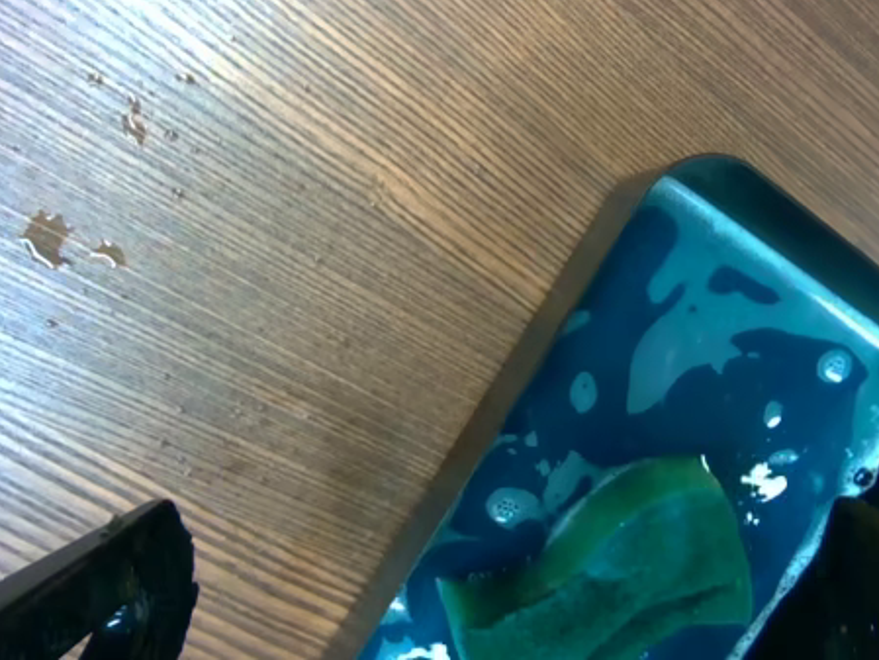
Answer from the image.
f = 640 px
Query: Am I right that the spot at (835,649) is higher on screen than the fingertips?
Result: no
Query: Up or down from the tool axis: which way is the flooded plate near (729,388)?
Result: down
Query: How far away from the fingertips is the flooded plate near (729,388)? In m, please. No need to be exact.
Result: approx 0.18 meters
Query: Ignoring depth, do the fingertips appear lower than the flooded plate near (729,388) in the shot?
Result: yes
